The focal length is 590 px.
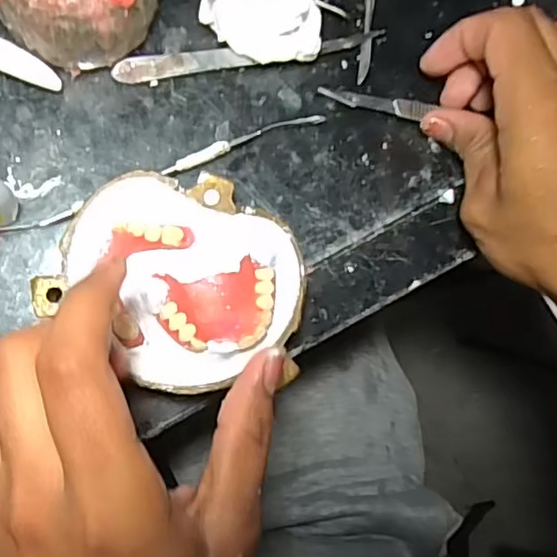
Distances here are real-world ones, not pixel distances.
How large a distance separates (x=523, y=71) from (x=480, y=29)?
0.04 meters

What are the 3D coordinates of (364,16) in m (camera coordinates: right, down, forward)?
(0.043, -0.136, 0.327)

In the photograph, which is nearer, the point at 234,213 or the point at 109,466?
the point at 109,466

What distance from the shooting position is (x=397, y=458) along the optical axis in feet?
1.61

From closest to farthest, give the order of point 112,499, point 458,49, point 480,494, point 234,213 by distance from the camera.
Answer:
point 112,499, point 234,213, point 458,49, point 480,494

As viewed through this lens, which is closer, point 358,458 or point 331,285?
point 331,285

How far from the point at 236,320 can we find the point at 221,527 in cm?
9.5

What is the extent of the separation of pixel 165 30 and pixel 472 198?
0.17 metres

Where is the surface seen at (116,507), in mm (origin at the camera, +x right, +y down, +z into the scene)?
(-46, 65, 157)

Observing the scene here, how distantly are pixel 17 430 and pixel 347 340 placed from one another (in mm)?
372

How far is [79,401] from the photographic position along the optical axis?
0.509 ft

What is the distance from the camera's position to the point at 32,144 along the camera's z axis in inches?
11.03

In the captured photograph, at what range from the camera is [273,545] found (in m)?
0.42

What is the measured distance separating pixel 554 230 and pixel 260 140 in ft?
0.46

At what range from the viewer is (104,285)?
18.0cm

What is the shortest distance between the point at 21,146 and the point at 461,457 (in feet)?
3.31

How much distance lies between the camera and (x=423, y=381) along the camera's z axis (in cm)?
111.0

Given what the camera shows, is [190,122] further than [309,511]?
No

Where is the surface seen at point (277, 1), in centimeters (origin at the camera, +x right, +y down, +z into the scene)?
(-0.2, -13.4, 29.8)

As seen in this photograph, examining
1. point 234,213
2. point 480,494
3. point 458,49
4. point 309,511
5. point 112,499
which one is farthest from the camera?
point 480,494

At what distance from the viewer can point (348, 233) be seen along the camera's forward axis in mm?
312

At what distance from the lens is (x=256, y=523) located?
0.20 meters

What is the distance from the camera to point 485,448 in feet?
3.54
